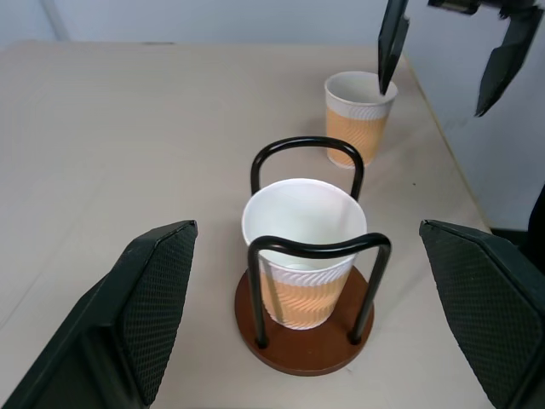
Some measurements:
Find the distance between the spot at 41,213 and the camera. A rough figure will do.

The depth is 0.33 m.

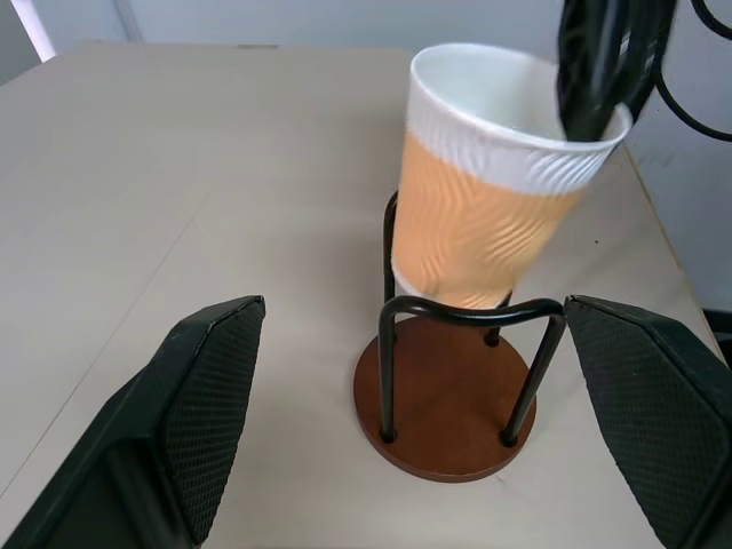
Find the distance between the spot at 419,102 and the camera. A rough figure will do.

The depth is 0.15 m.

